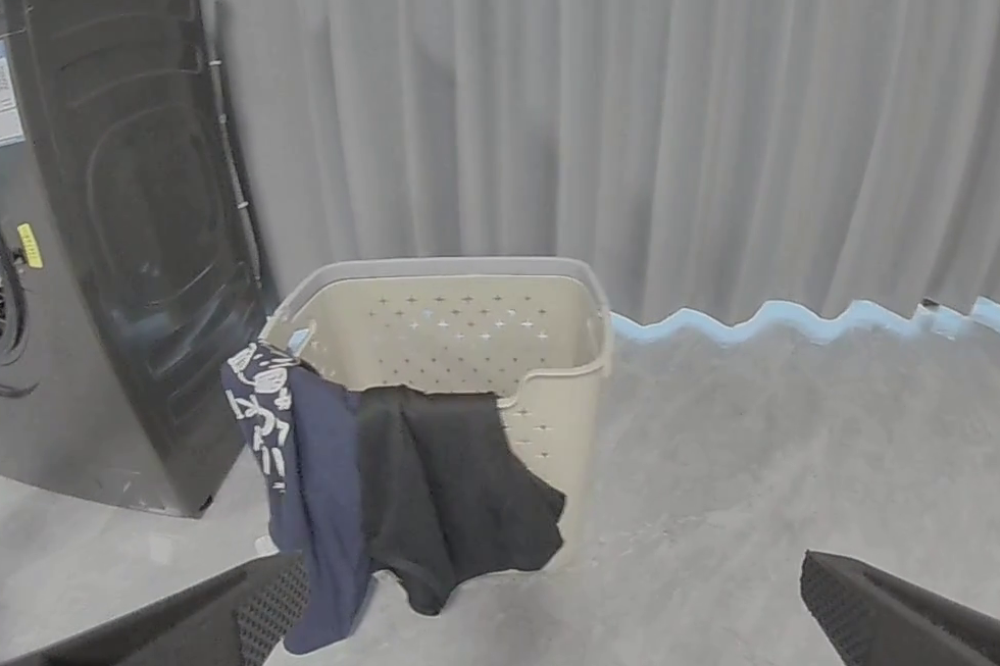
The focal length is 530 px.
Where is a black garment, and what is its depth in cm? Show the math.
Location: (454, 507)
Endpoints: (361, 504), (554, 489)
Span in the image = sqrt((554 - 361)**2 + (504 - 489)**2) = 194 px
Real span ~ 20.2 cm
Depth = focal length * real span / span in the image = 530 * 20.2 / 194 = 55.2 cm
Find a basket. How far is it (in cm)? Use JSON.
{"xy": [509, 327], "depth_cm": 73.9}
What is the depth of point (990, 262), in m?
1.08
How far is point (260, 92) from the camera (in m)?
0.91
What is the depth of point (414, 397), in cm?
49.6
